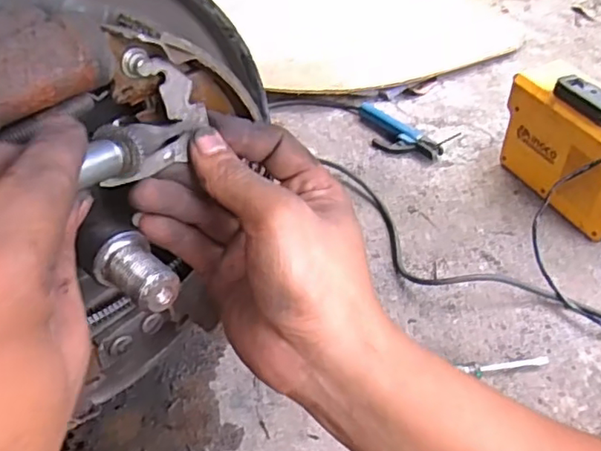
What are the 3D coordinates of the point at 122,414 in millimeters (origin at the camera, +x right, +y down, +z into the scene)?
(-224, 238, 742)

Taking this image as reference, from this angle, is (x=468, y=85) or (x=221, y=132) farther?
(x=468, y=85)

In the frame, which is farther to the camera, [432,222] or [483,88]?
[483,88]

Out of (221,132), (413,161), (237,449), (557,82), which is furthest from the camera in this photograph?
(413,161)

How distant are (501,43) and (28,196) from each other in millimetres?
1360

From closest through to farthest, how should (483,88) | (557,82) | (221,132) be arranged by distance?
(221,132), (557,82), (483,88)

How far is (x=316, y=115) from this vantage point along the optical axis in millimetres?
1195

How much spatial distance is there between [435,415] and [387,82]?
3.412 feet

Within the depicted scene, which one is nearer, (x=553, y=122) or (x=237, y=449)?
(x=237, y=449)

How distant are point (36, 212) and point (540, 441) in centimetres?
22.3

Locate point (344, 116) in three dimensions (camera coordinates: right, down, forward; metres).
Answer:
(0.090, -0.222, 1.190)

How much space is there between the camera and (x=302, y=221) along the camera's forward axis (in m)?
0.240

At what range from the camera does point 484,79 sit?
126.1cm

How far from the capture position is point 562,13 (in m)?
1.464

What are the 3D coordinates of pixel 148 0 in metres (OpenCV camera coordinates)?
(-0.066, -0.098, 0.260)

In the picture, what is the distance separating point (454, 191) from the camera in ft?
3.363

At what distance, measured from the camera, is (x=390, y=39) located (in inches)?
53.99

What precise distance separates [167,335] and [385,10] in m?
1.297

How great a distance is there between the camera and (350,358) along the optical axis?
240 mm

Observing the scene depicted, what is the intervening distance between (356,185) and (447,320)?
314 millimetres

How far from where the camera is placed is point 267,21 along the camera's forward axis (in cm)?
141.8

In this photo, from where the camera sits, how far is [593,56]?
132.6cm

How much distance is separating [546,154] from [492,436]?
803 mm
